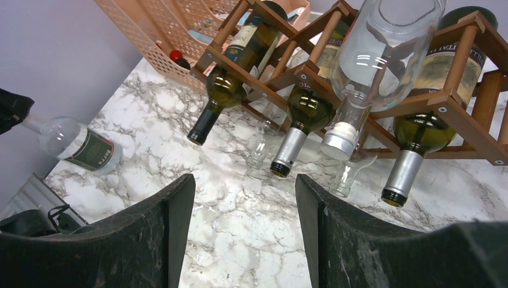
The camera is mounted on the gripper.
Question: What's the approach-axis offset to the olive-green bottle at [249, 50] from the fingertips in millimeters? Leave out the unit.
Answer: 326

Question: sideways offset the wine rack at [473, 31] vs gripper
In millimeters, please.
Answer: 248 right

Question: Is the wine rack at [473, 31] still farther away than 100 mm along the line the tool tip is pointing? Return a boolean.
Answer: True

